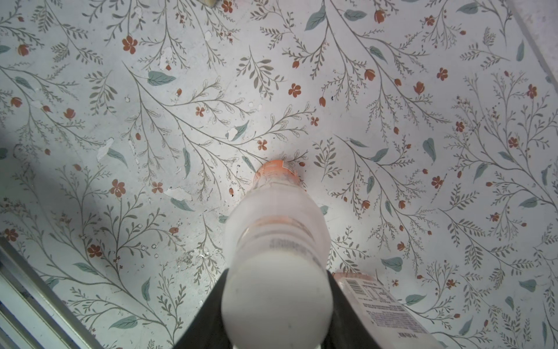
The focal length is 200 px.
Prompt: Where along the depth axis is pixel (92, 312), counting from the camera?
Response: It's roughly 241 mm from the lens.

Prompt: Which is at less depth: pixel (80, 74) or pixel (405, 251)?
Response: Pixel (80, 74), I think.

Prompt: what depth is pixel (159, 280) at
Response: 247 mm, roughly.

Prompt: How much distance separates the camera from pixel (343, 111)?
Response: It's about 263 mm away.

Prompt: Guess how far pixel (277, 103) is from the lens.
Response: Maybe 254 mm.

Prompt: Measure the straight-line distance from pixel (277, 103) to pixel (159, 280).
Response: Around 259 mm.

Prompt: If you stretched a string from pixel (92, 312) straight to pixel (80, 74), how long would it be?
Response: Looks like 270 mm.

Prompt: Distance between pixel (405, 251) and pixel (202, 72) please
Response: They're about 356 mm apart.

